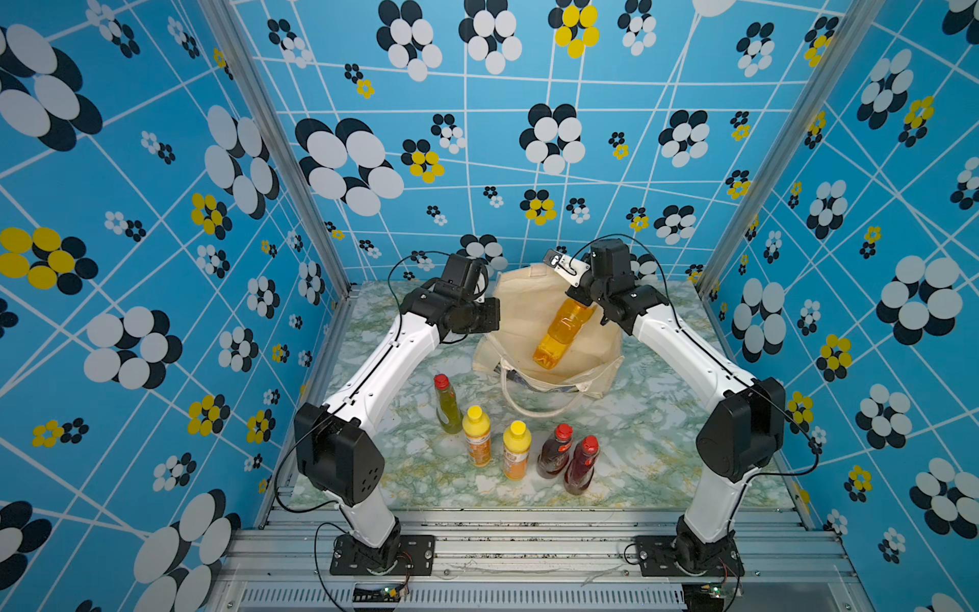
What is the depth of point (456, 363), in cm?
105.2
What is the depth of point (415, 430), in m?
0.927
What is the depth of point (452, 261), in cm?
62.1
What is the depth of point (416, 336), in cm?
53.3
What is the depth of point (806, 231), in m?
0.849
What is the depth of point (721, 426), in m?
0.485
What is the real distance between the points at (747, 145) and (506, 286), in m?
0.676
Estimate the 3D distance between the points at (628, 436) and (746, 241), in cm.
64.8
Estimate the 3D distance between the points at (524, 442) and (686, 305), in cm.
78.3
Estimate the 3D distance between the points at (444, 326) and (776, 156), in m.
0.902
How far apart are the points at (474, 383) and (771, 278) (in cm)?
82.1
